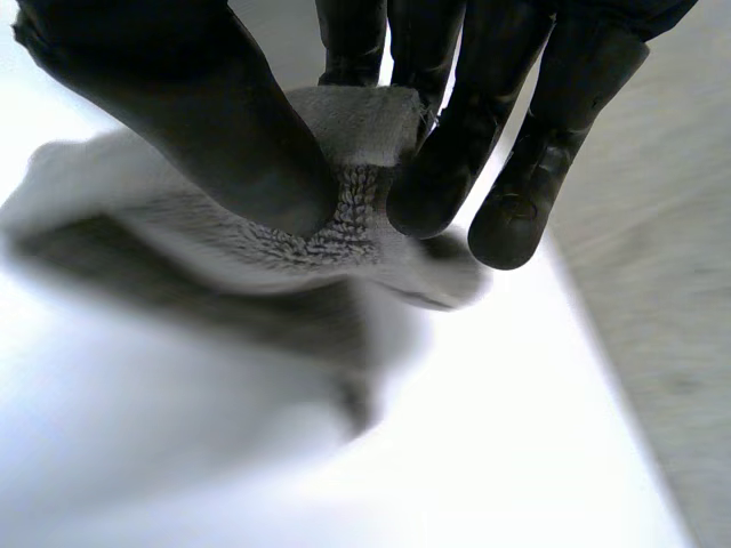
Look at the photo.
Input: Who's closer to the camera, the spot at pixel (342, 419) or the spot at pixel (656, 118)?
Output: Looking at the spot at pixel (342, 419) and the spot at pixel (656, 118), the camera sits closer to the spot at pixel (342, 419).
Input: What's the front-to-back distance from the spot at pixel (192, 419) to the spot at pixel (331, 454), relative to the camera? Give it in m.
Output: The depth offset of the spot at pixel (331, 454) relative to the spot at pixel (192, 419) is 0.04 m.
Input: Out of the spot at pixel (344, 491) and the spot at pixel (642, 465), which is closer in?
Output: Between the spot at pixel (344, 491) and the spot at pixel (642, 465), the one closer to the camera is the spot at pixel (344, 491).
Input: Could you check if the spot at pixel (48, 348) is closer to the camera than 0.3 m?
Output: Yes.
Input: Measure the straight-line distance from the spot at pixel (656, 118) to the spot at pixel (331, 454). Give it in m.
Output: The spot at pixel (656, 118) and the spot at pixel (331, 454) are 0.61 m apart.
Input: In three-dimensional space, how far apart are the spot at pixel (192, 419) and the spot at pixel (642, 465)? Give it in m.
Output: The actual distance between the spot at pixel (192, 419) and the spot at pixel (642, 465) is close to 0.56 m.
